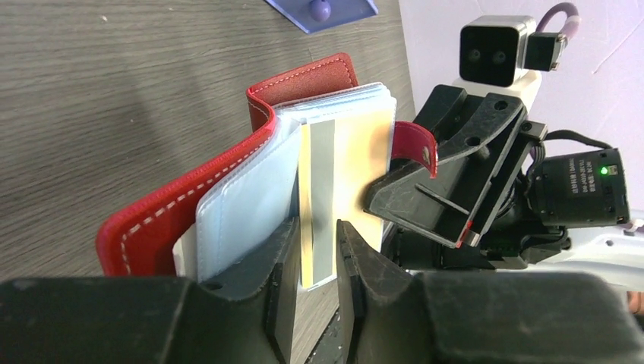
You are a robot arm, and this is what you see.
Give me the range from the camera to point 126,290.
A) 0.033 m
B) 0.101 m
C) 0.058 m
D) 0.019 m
A

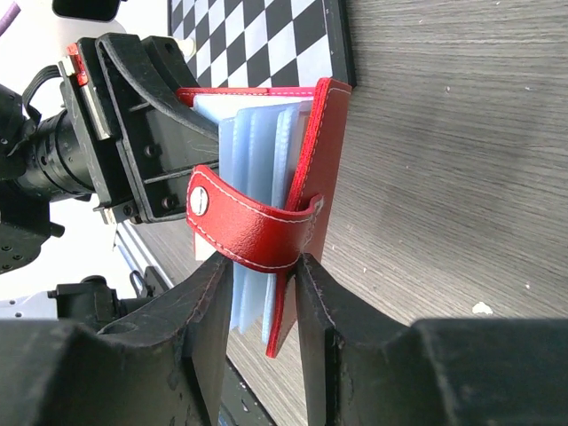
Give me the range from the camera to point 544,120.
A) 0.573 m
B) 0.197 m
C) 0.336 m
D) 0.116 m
B

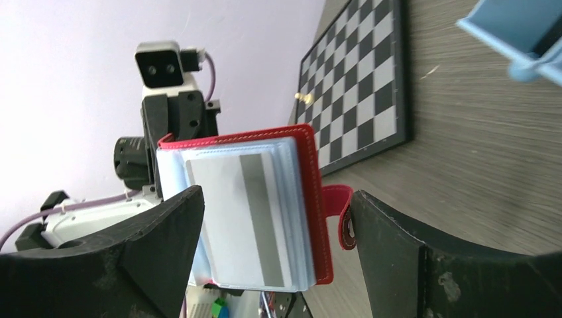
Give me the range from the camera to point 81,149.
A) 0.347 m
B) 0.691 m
B

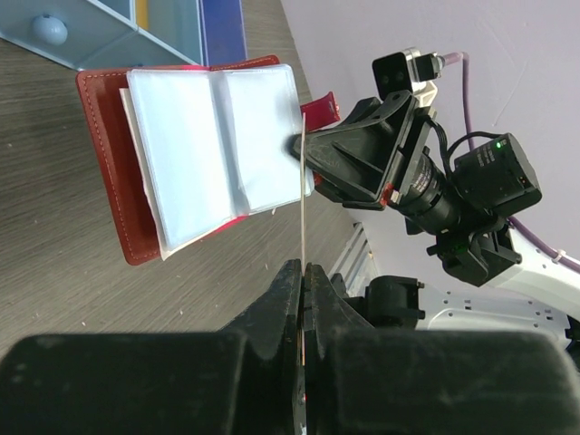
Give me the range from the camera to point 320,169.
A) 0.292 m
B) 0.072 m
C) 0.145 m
A

